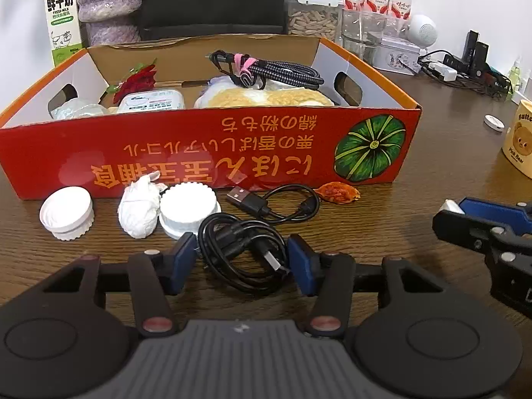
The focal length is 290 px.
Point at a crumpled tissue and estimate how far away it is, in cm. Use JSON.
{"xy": [140, 207], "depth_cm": 17.0}
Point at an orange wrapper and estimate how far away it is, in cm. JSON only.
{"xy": [338, 192], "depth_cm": 20.0}
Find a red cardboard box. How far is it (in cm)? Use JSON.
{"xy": [207, 151], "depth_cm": 18.2}
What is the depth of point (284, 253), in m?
0.15
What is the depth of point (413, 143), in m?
0.28
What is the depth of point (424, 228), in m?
0.18
